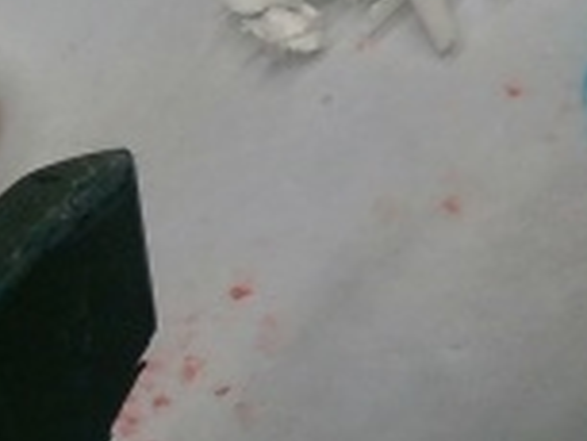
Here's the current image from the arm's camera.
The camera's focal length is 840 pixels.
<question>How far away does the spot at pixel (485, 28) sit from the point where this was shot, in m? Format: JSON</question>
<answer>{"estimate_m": 0.18}</answer>
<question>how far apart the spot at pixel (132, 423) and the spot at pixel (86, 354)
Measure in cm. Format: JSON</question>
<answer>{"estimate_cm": 8}</answer>
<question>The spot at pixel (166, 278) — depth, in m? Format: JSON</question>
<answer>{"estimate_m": 0.18}</answer>
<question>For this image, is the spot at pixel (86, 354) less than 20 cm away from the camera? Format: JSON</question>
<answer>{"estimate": true}</answer>
